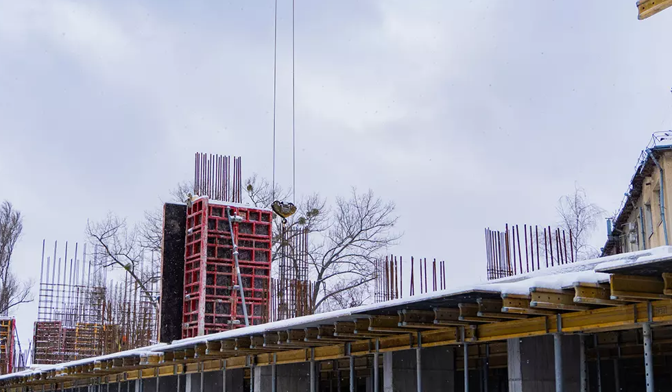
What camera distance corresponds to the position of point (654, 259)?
266 inches

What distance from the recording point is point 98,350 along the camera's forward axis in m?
34.9

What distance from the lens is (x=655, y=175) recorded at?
25.2 meters

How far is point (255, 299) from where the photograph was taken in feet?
83.7

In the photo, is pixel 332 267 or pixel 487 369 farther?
pixel 332 267

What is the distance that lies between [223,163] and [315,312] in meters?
13.8

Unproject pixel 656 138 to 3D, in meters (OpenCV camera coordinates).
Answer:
(8.78, -1.59, 23.79)

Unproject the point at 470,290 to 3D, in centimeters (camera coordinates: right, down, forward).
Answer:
(128, 90, 830)

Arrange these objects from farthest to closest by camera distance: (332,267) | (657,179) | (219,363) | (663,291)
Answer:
1. (332,267)
2. (657,179)
3. (219,363)
4. (663,291)

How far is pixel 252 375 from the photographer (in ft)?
54.4

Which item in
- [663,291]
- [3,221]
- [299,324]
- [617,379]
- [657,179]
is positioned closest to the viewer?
[663,291]

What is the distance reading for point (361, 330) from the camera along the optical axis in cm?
1164

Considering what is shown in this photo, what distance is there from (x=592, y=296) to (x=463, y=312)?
6.48ft

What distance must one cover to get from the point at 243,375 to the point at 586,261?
10.1 metres

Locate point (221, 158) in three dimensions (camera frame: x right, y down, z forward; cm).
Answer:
(-369, -120, 2781)

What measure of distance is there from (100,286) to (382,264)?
2218 centimetres

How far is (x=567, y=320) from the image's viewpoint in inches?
367

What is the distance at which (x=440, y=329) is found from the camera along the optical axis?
37.3 feet

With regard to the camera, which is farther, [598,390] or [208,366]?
[208,366]

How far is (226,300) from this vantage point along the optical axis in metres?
24.6

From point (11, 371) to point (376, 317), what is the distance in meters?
34.7

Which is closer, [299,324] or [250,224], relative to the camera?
[299,324]

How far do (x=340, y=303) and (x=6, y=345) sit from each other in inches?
703
